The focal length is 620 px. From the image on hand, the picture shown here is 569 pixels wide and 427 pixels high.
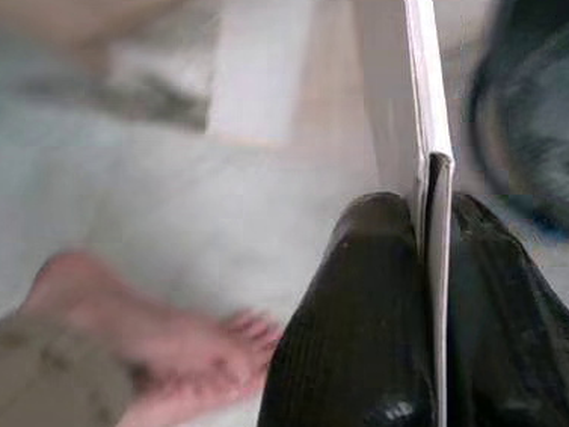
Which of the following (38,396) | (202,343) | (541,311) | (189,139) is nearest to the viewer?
(541,311)

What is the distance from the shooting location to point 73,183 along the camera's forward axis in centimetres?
85.4

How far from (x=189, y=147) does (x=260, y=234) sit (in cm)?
14.6

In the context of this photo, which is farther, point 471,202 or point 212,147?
point 212,147

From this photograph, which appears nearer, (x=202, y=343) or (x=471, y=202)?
(x=471, y=202)

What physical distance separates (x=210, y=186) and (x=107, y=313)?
0.744 ft

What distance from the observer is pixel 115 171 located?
0.817 meters

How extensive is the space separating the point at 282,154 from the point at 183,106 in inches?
5.92

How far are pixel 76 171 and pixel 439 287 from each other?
83.9cm

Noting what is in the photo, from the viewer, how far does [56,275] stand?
0.569 meters

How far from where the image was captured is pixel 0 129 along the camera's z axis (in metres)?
0.907

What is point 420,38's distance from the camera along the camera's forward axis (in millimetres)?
81

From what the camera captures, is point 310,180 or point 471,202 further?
point 310,180

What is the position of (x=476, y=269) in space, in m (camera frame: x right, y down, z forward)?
(0.021, 0.006, 0.068)

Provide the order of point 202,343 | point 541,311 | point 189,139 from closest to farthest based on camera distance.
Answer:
1. point 541,311
2. point 202,343
3. point 189,139

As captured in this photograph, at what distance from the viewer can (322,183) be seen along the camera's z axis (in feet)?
2.248

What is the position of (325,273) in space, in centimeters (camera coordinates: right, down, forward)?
(0.5, 0.7, 7.2)

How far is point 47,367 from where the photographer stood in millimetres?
447

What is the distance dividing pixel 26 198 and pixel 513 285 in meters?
0.901

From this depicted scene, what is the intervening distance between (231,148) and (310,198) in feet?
0.382

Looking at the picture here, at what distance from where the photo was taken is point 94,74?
0.843 meters

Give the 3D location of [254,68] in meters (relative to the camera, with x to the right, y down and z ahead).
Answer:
(-0.035, -0.172, 0.730)

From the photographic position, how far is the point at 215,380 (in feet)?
2.087
